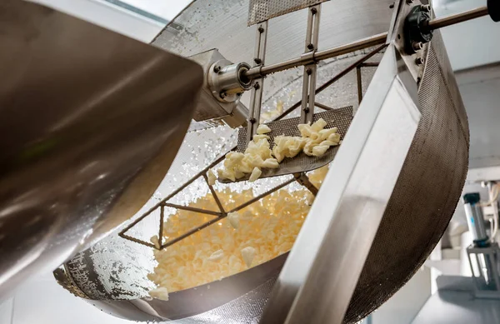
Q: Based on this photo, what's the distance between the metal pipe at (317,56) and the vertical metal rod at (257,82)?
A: I'd say 0.3 m.
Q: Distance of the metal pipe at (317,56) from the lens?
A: The depth is 1.9 m.
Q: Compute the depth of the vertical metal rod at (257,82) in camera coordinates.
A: Close to 2.1 m.
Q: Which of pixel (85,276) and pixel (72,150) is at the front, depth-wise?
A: That would be pixel (72,150).
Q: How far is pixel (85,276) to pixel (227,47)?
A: 1.0 m or so.
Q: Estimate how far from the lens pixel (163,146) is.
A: I'd estimate 1.2 m.
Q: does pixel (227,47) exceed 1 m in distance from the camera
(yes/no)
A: Yes
